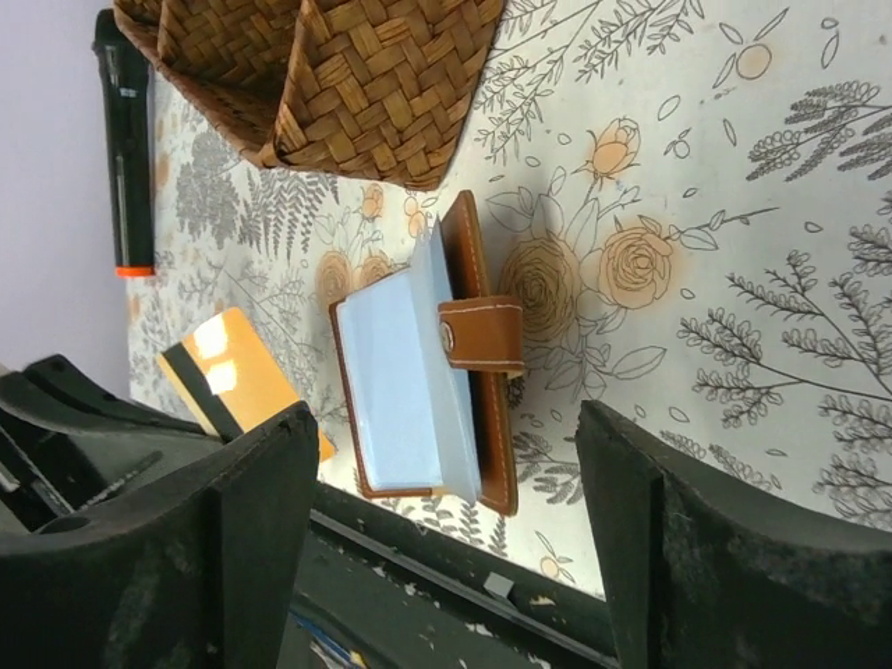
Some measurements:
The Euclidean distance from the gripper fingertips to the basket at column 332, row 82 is 12.5 centimeters.
